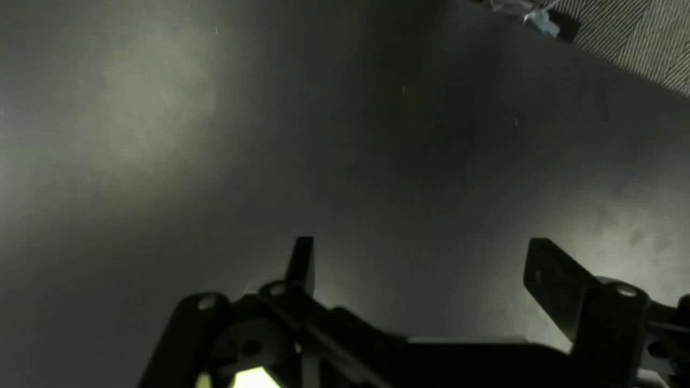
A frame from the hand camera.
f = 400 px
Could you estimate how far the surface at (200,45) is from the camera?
~30.3 cm
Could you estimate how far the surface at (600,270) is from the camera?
~28.5 cm
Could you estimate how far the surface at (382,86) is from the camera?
~28.4 cm
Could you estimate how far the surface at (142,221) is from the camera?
~34.7 cm
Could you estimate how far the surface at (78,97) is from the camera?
~33.2 cm
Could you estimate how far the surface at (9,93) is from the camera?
~34.4 cm
